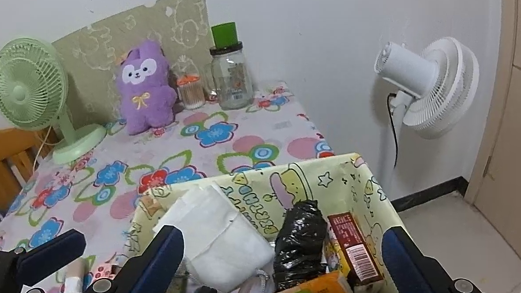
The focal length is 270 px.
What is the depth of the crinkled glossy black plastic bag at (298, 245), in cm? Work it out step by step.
Physical span ≈ 3.9 cm
Edges: (274, 245), (323, 246)
Span in pixels = √((323 − 274)² + (246 − 245)²) = 49 px
Distance from the camera = focal length × physical span ÷ span in pixels = 270 × 3.9 ÷ 49 = 21.5 cm
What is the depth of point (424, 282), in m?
0.07
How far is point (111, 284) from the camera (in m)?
0.07
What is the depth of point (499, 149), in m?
0.89
